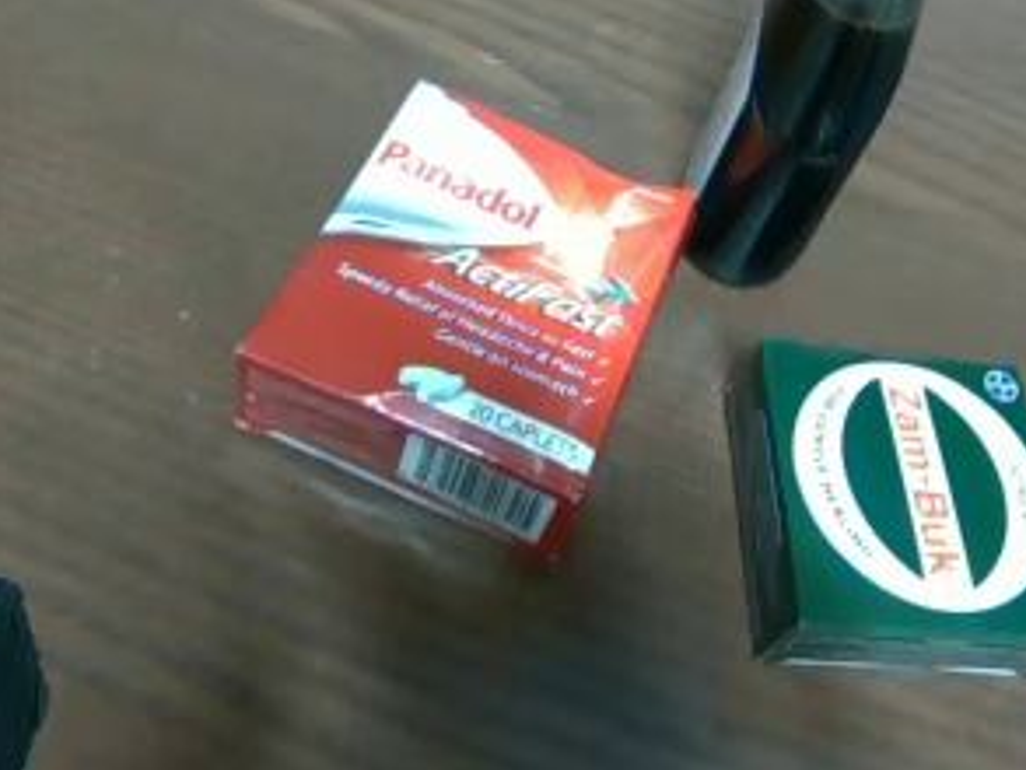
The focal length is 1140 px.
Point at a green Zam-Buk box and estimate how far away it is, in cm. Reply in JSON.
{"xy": [908, 565], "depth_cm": 22.0}
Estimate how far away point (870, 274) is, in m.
0.302
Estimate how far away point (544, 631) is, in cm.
22.3
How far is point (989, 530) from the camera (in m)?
0.229
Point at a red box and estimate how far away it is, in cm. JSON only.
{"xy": [442, 348], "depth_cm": 22.3}
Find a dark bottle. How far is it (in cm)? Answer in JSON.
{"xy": [814, 71], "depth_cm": 24.1}
